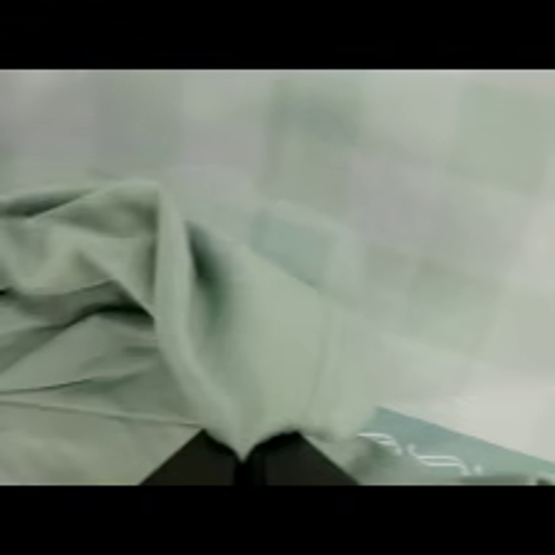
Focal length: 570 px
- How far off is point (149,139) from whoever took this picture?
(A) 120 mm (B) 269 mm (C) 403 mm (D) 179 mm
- (B) 269 mm
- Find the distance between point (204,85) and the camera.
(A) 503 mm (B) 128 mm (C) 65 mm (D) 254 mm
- (D) 254 mm
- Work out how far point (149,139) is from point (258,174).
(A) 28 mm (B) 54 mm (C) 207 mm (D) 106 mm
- (B) 54 mm
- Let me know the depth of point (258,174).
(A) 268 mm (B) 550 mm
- (A) 268 mm
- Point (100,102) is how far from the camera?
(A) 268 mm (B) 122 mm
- (A) 268 mm
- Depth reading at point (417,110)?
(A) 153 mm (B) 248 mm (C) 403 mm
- (B) 248 mm
